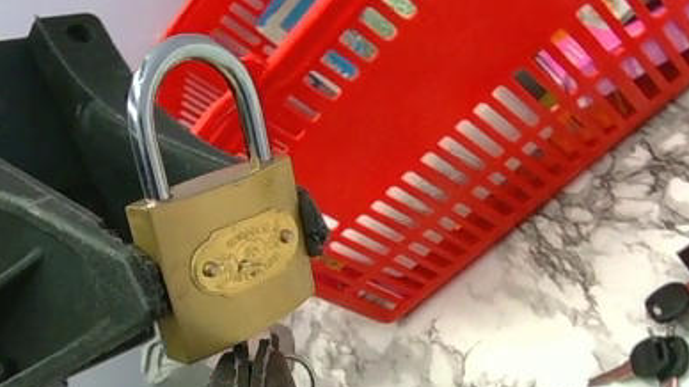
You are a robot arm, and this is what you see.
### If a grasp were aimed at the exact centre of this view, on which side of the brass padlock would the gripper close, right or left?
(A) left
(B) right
B

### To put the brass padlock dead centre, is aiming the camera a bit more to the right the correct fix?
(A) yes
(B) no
B

